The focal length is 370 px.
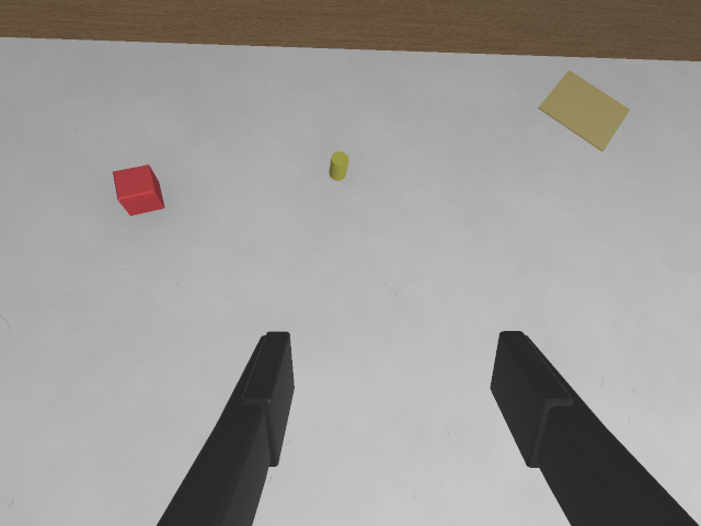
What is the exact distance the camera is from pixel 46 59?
1.140 feet

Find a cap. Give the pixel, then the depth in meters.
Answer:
[338, 166], 0.322 meters

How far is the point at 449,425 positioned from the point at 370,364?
7.2cm

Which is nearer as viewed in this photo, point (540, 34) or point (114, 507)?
point (114, 507)

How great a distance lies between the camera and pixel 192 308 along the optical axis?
281 mm

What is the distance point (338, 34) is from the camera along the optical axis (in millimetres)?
1481

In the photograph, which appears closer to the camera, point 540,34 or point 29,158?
point 29,158

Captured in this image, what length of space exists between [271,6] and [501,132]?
1486 millimetres

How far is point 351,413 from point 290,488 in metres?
0.061

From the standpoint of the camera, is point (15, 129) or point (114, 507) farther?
point (15, 129)

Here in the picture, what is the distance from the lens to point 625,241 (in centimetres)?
36.3

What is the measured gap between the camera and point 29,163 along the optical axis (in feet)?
1.004

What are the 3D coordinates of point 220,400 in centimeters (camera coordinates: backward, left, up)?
(-26.0, 9.0, -9.6)

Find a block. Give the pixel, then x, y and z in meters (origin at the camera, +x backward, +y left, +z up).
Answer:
(138, 190), at (-0.282, 0.161, 0.055)

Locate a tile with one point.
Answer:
(584, 110)

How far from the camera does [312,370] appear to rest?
276 millimetres

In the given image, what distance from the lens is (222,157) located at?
33.5cm

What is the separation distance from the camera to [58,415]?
0.243 meters

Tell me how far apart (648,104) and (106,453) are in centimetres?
63.4

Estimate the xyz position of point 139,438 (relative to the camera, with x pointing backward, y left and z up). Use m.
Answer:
(-0.245, 0.138, -0.115)
